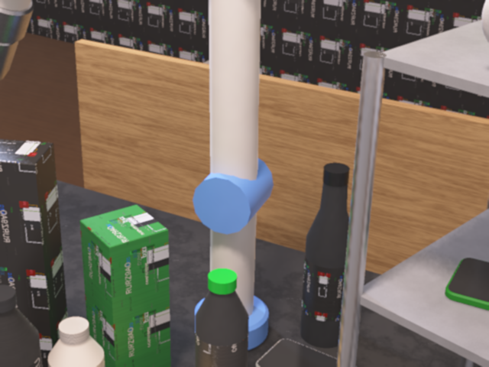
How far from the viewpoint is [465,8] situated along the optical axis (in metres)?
3.575

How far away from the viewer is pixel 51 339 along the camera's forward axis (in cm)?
91.7

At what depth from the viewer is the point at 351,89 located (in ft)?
13.185

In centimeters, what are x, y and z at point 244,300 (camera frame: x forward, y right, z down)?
(101.9, 0.0, 14.1)

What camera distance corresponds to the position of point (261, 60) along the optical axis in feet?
13.923

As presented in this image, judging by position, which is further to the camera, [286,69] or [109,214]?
[286,69]

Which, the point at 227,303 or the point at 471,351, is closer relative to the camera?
the point at 471,351

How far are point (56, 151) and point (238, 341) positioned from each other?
109.23 inches

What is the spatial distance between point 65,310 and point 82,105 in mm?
666

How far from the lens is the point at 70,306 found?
1.108 m

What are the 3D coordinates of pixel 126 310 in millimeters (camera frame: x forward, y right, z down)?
(910, -127, 137)

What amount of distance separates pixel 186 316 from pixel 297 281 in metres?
0.174

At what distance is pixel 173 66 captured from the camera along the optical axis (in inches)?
55.84

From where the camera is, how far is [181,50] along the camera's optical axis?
450.8cm

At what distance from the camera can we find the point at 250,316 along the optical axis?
1038 millimetres

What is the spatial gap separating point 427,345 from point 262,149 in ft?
1.548

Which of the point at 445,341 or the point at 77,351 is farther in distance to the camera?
the point at 77,351

